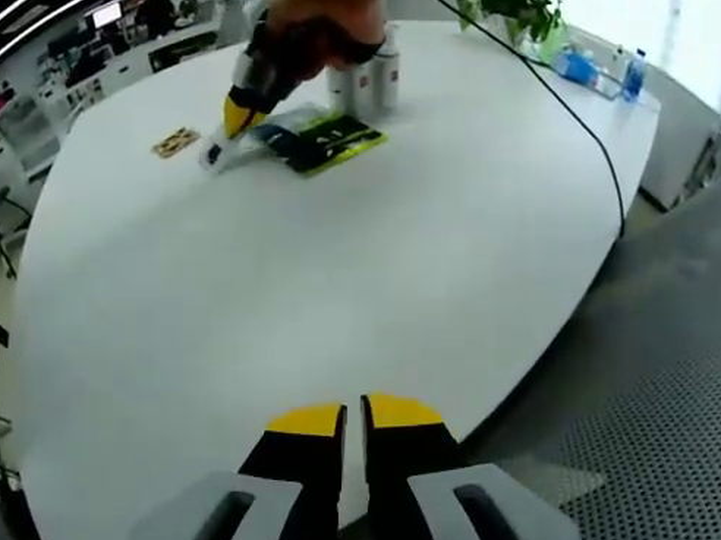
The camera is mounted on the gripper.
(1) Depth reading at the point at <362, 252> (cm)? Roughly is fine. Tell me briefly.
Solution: 23 cm, roughly.
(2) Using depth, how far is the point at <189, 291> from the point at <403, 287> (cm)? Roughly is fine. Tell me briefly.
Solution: roughly 16 cm
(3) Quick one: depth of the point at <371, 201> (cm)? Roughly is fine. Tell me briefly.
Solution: Depth: 27 cm.
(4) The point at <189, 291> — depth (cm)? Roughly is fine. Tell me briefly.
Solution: Roughly 21 cm.
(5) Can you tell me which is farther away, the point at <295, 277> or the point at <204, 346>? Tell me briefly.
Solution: The point at <295, 277> is further.
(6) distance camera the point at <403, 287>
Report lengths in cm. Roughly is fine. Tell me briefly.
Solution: About 21 cm.
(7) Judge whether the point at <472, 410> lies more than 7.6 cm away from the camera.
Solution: Yes.
